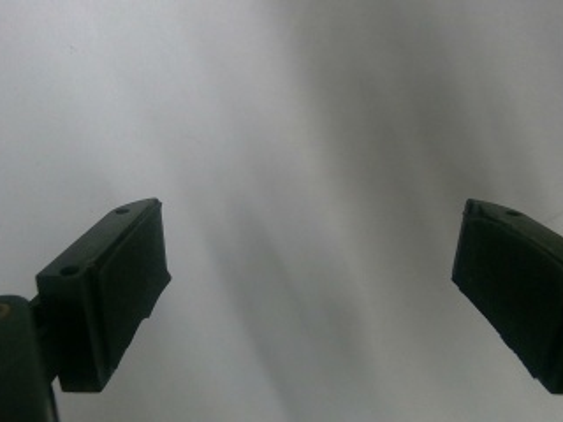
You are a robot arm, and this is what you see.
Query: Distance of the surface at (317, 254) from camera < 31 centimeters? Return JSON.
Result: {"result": true}
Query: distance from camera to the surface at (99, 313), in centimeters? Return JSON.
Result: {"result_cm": 7.1}
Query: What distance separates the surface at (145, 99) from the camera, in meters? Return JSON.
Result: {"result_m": 0.138}
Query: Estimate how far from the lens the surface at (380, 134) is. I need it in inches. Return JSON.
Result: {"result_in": 5.9}
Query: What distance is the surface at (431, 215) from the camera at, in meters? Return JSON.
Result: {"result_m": 0.155}
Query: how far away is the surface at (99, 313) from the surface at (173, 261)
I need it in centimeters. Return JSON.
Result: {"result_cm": 7.5}
